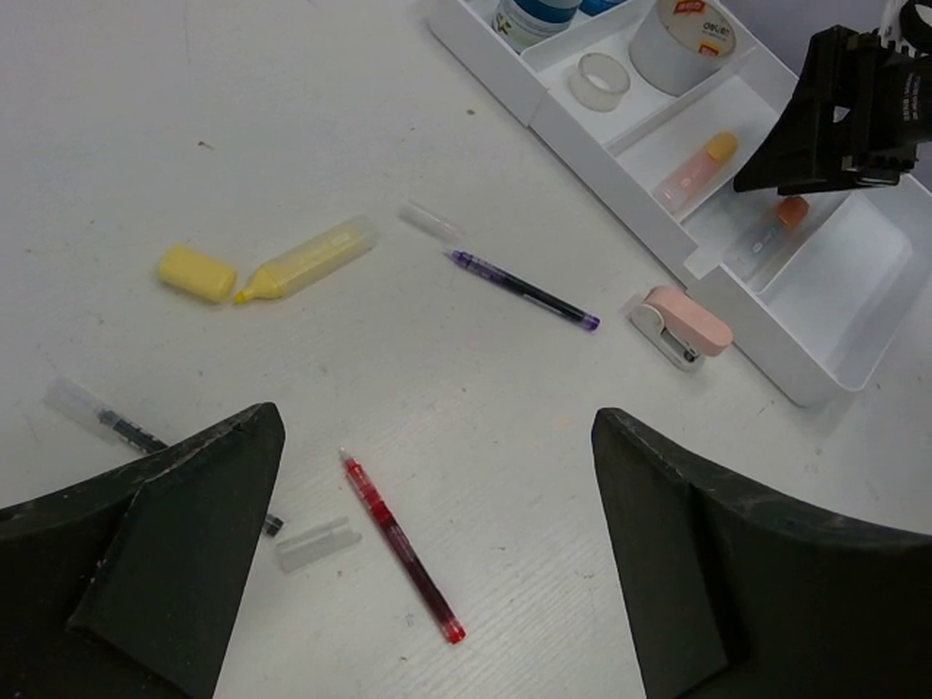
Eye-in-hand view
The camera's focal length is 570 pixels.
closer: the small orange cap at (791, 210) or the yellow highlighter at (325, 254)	yellow highlighter
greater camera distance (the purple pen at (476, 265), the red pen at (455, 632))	purple pen
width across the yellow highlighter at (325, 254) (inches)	1
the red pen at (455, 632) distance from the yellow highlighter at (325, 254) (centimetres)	24
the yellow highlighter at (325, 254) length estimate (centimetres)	10
